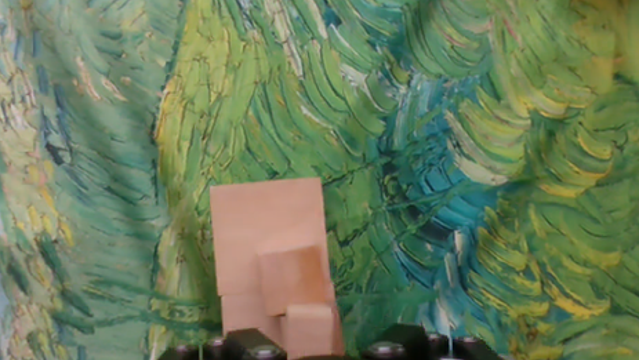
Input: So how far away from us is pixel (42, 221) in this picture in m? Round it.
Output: 0.39m
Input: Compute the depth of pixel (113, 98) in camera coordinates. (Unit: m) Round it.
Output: 0.39m
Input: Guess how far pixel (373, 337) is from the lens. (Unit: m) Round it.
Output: 0.40m
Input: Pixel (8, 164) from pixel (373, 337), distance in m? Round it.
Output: 0.25m
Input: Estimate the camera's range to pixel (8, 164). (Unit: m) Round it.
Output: 0.39m
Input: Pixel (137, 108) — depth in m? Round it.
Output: 0.39m
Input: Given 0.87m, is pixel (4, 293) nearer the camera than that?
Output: Yes
